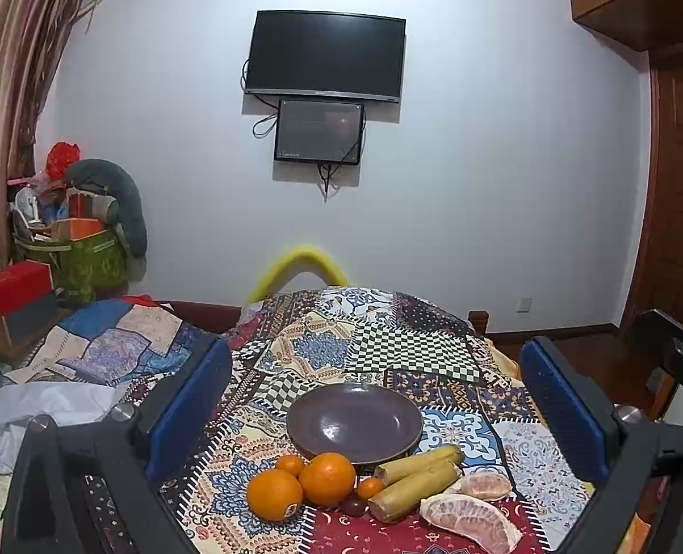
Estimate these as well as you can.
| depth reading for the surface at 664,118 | 129 centimeters. |
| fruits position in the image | 328,478 |
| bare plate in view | Y. |
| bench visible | N. |
